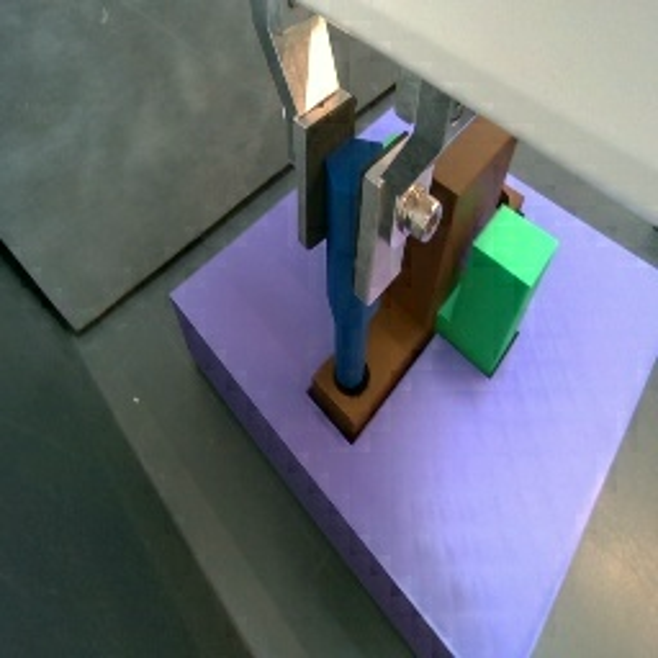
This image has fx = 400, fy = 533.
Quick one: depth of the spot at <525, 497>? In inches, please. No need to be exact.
approx. 7 in
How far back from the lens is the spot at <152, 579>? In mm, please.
approx. 181 mm
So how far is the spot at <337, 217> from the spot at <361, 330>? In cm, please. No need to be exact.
approx. 5 cm
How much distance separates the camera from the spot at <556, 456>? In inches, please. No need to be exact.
approx. 8 in
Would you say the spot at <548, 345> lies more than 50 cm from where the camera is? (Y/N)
N
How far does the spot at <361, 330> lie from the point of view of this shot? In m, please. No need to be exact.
approx. 0.17 m
